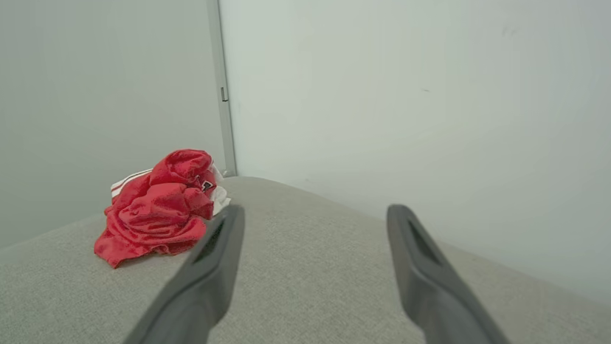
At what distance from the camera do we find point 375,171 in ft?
2.230

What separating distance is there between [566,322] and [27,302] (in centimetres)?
50.7

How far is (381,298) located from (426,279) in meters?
0.271

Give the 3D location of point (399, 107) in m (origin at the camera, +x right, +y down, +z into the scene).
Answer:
(0.161, -0.109, 0.616)

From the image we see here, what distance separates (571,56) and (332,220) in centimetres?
36.2

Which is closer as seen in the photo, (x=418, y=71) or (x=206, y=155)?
(x=206, y=155)

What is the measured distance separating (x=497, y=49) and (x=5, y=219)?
2.854ft

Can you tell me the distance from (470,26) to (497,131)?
0.502 feet

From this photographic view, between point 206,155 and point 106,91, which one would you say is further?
point 106,91

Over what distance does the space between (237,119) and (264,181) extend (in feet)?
1.115

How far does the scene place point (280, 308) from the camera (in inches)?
12.34

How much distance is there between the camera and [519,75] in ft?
1.583

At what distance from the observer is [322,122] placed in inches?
29.40

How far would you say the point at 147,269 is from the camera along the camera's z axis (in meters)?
0.373

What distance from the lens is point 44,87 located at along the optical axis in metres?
0.660

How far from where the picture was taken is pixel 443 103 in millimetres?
564

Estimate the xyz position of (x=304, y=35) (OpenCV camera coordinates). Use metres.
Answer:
(-0.001, -0.268, 0.728)

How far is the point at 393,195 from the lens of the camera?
26.05 inches

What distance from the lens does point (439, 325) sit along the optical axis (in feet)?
0.233

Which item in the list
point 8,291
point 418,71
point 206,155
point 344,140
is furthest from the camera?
point 344,140

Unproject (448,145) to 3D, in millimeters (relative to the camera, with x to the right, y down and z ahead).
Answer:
(228, -42, 572)

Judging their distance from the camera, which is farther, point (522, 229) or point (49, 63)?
point (49, 63)

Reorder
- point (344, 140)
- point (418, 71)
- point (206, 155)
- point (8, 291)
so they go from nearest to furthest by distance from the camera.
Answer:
point (8, 291) → point (206, 155) → point (418, 71) → point (344, 140)
